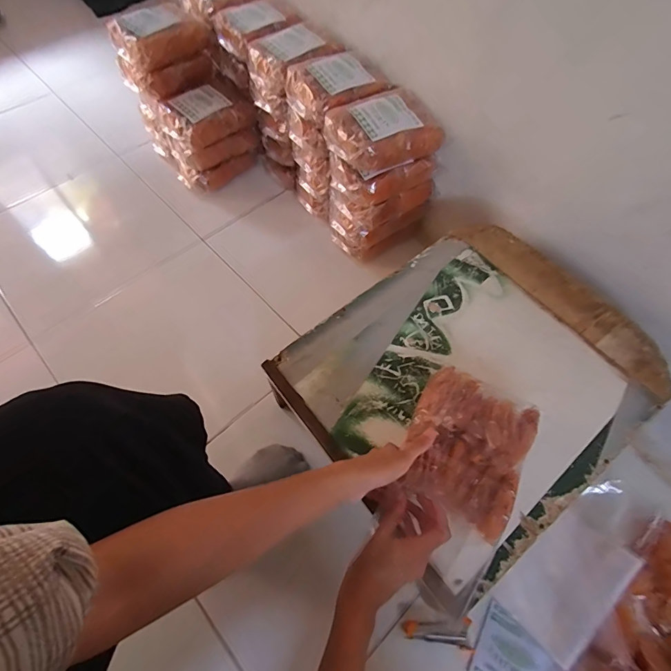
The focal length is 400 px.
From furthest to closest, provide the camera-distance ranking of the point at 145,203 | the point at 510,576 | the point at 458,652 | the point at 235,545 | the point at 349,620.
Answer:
the point at 145,203
the point at 510,576
the point at 458,652
the point at 349,620
the point at 235,545

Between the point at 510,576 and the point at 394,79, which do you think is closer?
the point at 510,576

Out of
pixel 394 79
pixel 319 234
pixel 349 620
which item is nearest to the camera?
pixel 349 620

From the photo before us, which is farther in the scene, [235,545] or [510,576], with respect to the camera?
[510,576]

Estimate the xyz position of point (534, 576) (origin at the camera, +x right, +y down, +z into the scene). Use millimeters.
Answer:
(296, 359, 593)

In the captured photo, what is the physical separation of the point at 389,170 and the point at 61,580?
2.261 ft

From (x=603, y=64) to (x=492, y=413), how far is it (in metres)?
0.42

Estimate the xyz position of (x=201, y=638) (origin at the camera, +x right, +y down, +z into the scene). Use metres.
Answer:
(-0.178, 0.403, 0.530)

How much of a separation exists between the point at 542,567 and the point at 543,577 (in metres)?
0.01

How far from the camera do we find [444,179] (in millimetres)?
779

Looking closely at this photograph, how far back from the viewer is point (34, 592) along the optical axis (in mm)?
191

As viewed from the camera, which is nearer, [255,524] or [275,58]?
[255,524]

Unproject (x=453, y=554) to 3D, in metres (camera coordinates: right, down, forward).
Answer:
(0.138, 0.258, 0.469)

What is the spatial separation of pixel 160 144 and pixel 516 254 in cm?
90.7

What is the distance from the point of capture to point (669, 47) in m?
0.40

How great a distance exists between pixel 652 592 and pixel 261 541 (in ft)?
1.96

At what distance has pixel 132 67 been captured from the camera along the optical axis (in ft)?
2.72

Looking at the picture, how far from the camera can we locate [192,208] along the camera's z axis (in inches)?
39.66

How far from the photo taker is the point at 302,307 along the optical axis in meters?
0.95

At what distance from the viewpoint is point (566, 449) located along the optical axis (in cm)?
51.8

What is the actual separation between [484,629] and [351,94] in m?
0.88

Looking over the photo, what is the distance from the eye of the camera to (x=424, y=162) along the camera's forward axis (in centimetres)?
72.8

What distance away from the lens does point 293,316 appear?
950 millimetres
